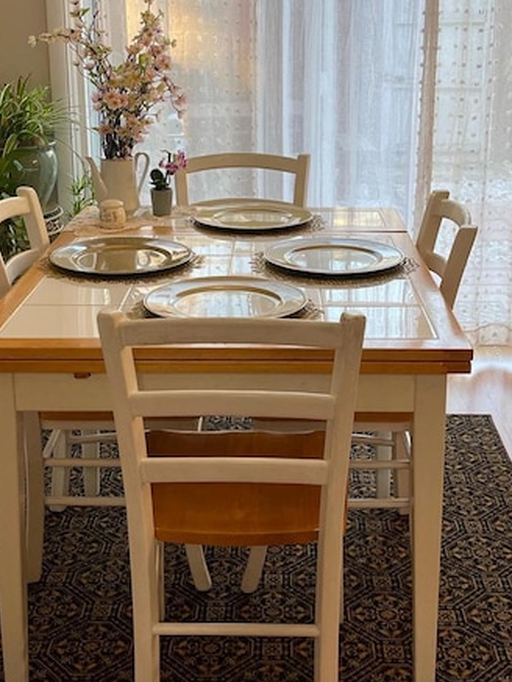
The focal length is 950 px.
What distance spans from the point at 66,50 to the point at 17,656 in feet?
7.74

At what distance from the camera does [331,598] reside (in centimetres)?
178

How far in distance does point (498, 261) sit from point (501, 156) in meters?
0.42

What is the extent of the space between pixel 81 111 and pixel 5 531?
2.20m

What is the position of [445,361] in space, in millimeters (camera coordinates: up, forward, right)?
(-34, 1731, 341)

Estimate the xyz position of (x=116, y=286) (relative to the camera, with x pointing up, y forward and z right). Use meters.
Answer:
(0.12, 2.08, -0.31)

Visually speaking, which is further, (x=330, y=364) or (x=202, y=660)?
(x=202, y=660)

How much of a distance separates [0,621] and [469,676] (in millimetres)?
1014

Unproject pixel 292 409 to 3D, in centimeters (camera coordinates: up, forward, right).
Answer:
(-11, 160, 6)

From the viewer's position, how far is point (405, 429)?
2.39 m

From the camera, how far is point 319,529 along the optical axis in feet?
5.82

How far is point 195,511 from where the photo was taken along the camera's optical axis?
184cm

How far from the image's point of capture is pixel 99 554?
2.58m

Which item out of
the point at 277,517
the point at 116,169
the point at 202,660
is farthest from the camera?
the point at 116,169

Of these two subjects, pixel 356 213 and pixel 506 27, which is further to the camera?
pixel 506 27

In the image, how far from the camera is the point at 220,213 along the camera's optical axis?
2.69m

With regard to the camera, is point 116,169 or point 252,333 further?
point 116,169

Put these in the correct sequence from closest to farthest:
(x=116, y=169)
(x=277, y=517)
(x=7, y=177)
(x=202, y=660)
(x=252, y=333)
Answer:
1. (x=252, y=333)
2. (x=277, y=517)
3. (x=202, y=660)
4. (x=116, y=169)
5. (x=7, y=177)

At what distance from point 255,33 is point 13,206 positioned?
152 cm

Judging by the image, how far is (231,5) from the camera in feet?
11.4

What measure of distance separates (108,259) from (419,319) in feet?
2.50

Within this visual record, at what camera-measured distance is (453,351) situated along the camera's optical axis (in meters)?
1.73

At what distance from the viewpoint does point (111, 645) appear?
2228 millimetres
